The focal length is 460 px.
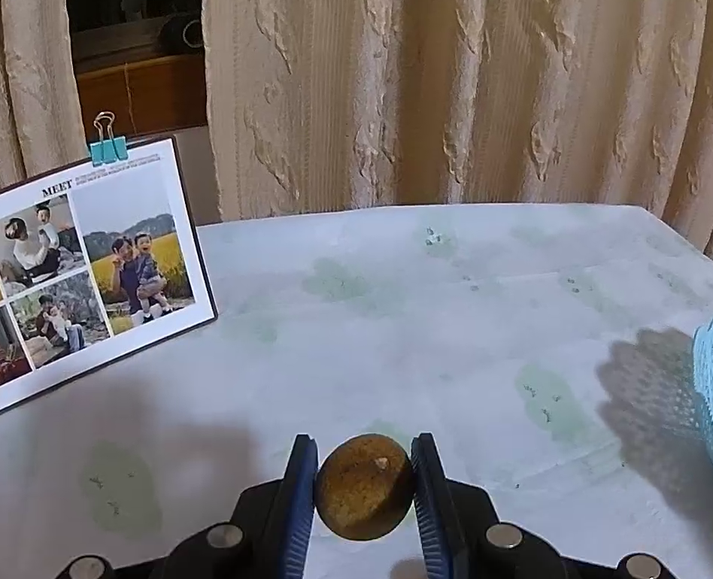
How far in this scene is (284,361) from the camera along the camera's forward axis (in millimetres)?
310

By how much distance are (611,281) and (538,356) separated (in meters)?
0.16

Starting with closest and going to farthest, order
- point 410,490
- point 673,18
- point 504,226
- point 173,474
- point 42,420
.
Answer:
point 410,490, point 173,474, point 42,420, point 504,226, point 673,18

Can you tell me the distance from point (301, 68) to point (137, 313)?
413 mm

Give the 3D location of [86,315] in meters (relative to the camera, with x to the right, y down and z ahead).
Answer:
(-0.189, 0.014, 0.283)

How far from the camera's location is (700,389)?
22.1cm

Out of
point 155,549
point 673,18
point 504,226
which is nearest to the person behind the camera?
point 155,549

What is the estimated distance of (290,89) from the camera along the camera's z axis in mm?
585

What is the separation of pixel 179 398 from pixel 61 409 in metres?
0.09

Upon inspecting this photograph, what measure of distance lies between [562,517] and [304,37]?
0.59m

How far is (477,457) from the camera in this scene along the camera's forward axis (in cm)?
24.9

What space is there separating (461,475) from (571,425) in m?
0.09

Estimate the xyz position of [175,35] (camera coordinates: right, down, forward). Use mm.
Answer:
(-258, -370, 558)

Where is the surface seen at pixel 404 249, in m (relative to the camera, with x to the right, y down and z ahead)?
(0.045, -0.038, 0.434)

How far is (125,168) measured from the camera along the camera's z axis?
0.28 m

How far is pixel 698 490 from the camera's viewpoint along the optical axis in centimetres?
21.6

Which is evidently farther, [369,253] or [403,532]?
[369,253]

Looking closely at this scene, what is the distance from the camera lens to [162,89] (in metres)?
0.58

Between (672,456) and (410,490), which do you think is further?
(672,456)

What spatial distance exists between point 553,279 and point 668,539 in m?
0.27

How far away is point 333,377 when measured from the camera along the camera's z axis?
30.0 cm

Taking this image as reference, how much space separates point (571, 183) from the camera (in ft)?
2.73

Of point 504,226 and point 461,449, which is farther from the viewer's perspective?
point 504,226
